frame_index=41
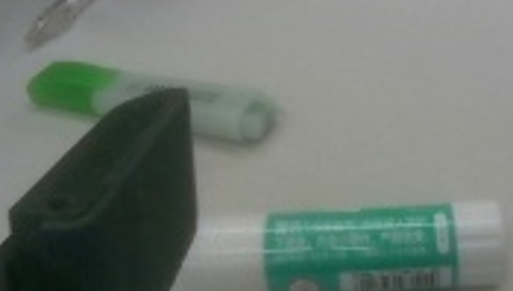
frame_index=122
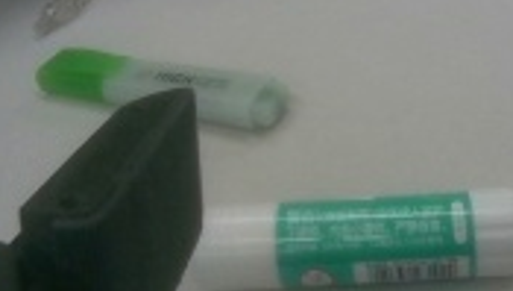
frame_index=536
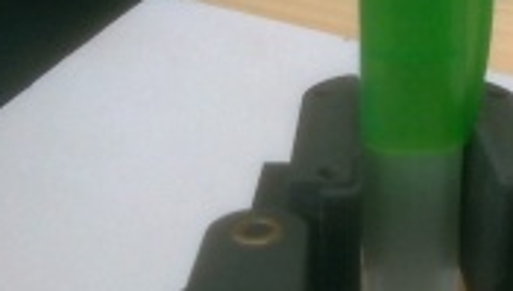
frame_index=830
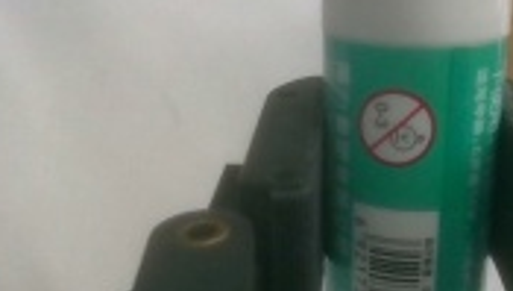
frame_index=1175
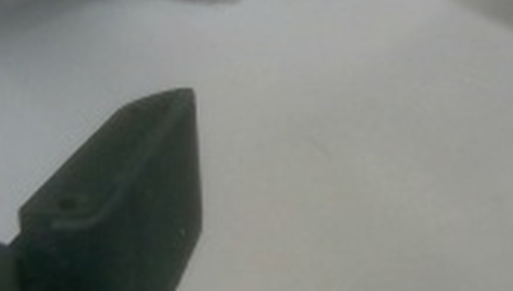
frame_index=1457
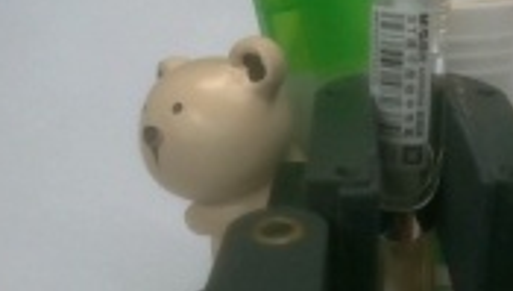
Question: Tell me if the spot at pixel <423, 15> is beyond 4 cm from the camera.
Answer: yep

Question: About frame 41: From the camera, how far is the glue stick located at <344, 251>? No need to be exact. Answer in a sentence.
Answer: The distance between the lens and the glue stick located at <344, 251> is 19 cm.

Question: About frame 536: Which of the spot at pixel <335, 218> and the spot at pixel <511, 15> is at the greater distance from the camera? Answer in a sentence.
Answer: Between the spot at pixel <335, 218> and the spot at pixel <511, 15>, the object deeper in the scene is the spot at pixel <511, 15>.

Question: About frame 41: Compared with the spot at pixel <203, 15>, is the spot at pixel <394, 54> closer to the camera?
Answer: yep

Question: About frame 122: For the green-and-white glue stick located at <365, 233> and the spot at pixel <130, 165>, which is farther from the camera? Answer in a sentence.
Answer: Given the green-and-white glue stick located at <365, 233> and the spot at pixel <130, 165>, the farther one from the lens is the green-and-white glue stick located at <365, 233>.

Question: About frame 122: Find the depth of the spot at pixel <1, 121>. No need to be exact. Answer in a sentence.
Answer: The camera sees the spot at pixel <1, 121> at a depth of 30 cm.

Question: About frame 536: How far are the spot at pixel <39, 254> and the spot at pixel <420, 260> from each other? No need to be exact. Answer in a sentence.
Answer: Going straight from the spot at pixel <39, 254> to the spot at pixel <420, 260> covers 28 cm.

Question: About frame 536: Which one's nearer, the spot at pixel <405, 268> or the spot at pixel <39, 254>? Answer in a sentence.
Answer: From the camera's viewpoint, the closer of the spot at pixel <405, 268> and the spot at pixel <39, 254> is the spot at pixel <405, 268>.

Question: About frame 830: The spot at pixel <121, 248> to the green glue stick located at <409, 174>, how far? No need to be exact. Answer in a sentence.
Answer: The Euclidean distance from the spot at pixel <121, 248> to the green glue stick located at <409, 174> measures 12 cm.

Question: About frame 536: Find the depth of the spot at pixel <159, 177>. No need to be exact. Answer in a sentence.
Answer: The spot at pixel <159, 177> appears at a camera distance of 35 cm.

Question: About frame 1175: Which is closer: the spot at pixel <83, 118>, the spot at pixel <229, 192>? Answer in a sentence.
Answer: Checking the spot at pixel <83, 118> against the spot at pixel <229, 192>, the one with less depth is the spot at pixel <229, 192>.

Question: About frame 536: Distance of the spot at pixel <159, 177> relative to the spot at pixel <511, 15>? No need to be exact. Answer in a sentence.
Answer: From the spot at pixel <511, 15> to the spot at pixel <159, 177> it is 23 cm.

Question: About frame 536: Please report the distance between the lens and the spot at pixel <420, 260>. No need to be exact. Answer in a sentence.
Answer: The distance between the lens and the spot at pixel <420, 260> is 9 cm.

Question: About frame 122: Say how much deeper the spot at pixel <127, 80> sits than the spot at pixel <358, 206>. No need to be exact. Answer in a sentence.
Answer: From the viewpoint, the spot at pixel <127, 80> is farther than the spot at pixel <358, 206> by approximately 10 cm.

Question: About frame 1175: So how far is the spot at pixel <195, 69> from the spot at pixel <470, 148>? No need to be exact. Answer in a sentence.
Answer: The straight-line distance between the spot at pixel <195, 69> and the spot at pixel <470, 148> is 13 cm.

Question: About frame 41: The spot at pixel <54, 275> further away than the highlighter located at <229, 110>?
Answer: nope

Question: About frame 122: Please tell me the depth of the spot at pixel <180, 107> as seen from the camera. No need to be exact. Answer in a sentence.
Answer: The camera sees the spot at pixel <180, 107> at a depth of 9 cm.

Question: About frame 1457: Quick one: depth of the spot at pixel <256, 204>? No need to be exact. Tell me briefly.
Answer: The depth of the spot at pixel <256, 204> is 10 cm.

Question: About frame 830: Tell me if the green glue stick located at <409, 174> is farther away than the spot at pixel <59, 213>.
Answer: nope

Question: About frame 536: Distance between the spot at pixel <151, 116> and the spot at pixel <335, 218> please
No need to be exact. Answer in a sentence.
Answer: As the crow flies, the spot at pixel <151, 116> to the spot at pixel <335, 218> is 33 cm.

